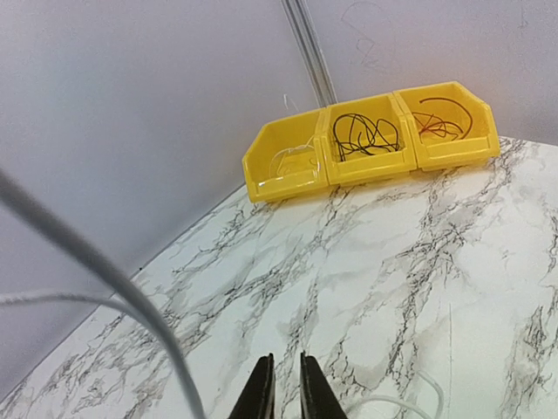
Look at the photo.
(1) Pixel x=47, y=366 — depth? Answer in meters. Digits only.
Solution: 0.327
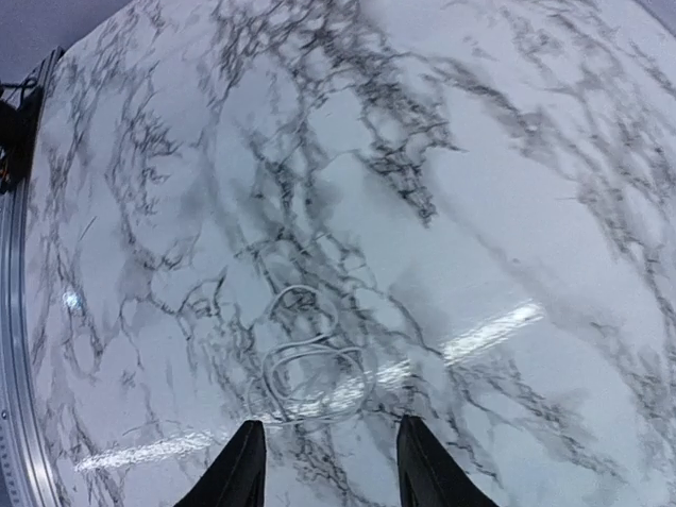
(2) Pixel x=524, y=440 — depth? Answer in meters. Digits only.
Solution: 0.164
